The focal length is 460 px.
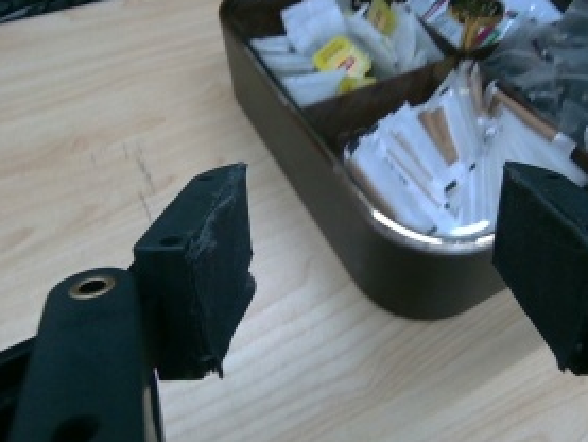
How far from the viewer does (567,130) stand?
0.231m

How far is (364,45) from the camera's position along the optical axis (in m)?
0.291

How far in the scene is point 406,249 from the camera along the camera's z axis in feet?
0.607

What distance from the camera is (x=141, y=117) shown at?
0.336 meters

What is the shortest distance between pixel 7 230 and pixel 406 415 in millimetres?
242

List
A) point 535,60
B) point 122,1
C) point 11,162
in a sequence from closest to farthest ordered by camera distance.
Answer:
point 535,60 < point 11,162 < point 122,1

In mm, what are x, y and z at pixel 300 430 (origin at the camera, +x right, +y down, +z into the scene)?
(3, 91, 204)

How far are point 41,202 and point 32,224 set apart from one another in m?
0.016

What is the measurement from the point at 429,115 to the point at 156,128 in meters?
0.187

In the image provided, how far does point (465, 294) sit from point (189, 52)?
29.5 cm

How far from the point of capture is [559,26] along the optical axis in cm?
28.8

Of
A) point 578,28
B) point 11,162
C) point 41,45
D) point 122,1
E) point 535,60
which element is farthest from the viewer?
point 122,1

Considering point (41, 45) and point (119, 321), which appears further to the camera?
point (41, 45)

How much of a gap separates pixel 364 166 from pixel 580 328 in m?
0.165

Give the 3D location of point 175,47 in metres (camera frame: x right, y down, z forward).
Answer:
(-0.097, -0.143, 0.389)

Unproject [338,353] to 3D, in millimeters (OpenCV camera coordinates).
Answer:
(22, 64, 223)

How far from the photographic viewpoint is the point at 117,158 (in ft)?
1.027

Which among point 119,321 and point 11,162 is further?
point 11,162

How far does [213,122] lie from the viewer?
0.329 meters

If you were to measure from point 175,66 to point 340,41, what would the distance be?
14.6 cm

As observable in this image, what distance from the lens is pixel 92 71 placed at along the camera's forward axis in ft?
1.225

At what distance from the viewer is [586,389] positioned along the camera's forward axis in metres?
0.203

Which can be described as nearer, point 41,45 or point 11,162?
point 11,162
